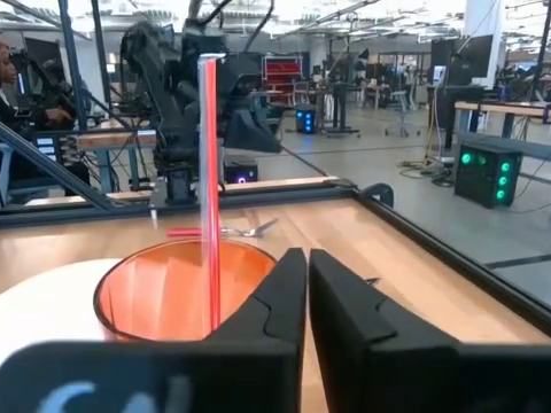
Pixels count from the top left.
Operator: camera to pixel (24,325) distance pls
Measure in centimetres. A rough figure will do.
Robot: about 41cm
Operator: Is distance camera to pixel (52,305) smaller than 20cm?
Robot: no
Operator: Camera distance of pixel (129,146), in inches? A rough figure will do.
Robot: about 86in
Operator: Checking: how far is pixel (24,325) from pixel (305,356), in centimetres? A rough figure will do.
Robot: about 31cm
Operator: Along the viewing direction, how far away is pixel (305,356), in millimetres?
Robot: about 358mm
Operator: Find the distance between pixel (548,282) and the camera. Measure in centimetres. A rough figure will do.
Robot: about 203cm
